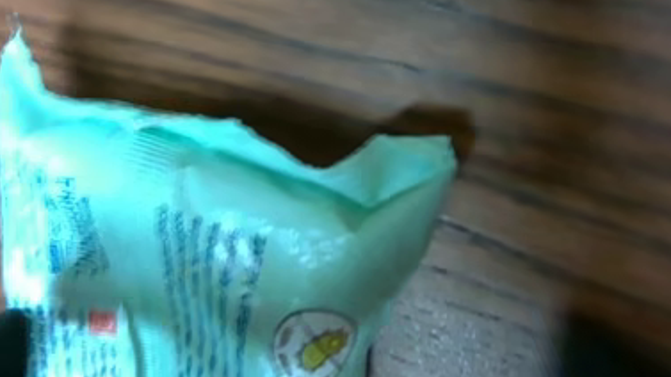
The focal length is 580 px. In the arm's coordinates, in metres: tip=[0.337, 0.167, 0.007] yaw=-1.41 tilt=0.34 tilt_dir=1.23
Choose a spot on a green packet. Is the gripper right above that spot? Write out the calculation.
Green packet: pixel (210, 260)
Where the gripper would land: (298, 342)
Offset right in the picture ≈ -0.010 m
Offset up in the picture ≈ 0.019 m
Picture right, in the arm's axes = (cos(yaw), sin(yaw)) = (cos(-1.41), sin(-1.41)) = (0.160, -0.987)
Picture up, in the arm's axes = (-sin(yaw), cos(yaw)) = (0.987, 0.160)
Move = offset right * picture right + offset up * picture up = -0.010 * (0.160, -0.987) + 0.019 * (0.987, 0.160) = (0.017, 0.013) m
Goal = tip + move = (0.337, 0.167) + (0.017, 0.013) = (0.354, 0.180) m
Length of the move = sqrt(0.017^2 + 0.013^2) = 0.021 m
Lined up (within 0.02 m)? 0.021 >= 0.02, so no
